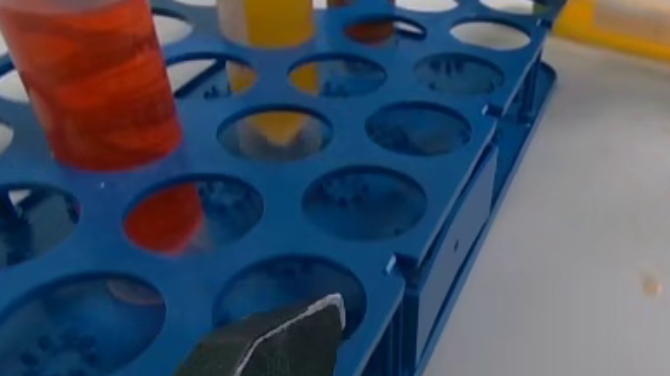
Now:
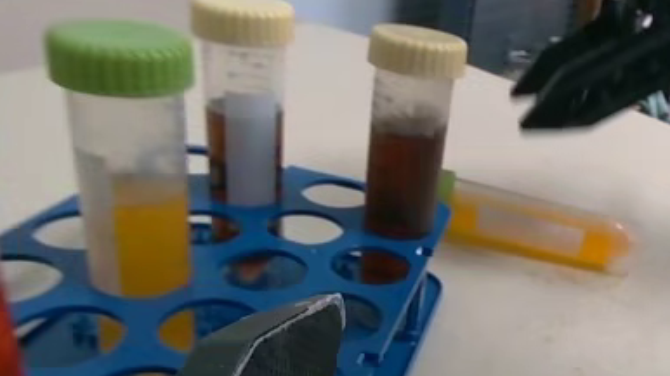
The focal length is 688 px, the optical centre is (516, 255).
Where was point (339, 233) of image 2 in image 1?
[455, 5]
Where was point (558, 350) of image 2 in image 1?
out of view
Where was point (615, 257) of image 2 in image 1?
out of view
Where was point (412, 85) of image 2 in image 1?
out of view
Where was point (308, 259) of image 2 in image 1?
[425, 25]
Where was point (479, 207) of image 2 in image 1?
out of view
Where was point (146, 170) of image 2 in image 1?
out of view
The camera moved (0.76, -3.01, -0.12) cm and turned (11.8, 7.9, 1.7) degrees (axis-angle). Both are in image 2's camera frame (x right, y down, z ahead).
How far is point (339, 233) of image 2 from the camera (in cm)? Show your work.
In image 1: (455, 5)
Lens distortion: small
Without the rotation = (455, 5) rotated by (-11.8, -7.9, -1.7) degrees = (358, 156)
Disparity in y = 156 - 233 = -77 px
Pixels from centre = 156 - 255 = -99 px
Depth = (focal length * move down - pixels from centre * move ahead) / disparity = (688 * (-3.01) - (-99) * (-0.12)) / (-77) = (-2070.88 - 11.88) / (-77) = -2082.76 / (-77) = 27.0 cm
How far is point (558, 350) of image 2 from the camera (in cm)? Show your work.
In image 1: out of view, so can't triangulate
Depth by eye ~ 29.8 cm
